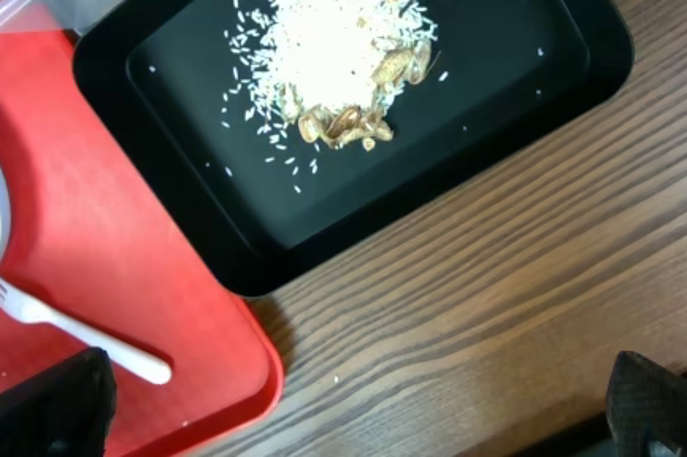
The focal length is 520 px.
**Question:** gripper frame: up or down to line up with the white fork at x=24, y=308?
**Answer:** Down

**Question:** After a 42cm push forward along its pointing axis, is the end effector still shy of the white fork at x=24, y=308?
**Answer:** No

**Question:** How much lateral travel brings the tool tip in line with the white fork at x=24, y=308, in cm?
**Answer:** Left: 25.5cm

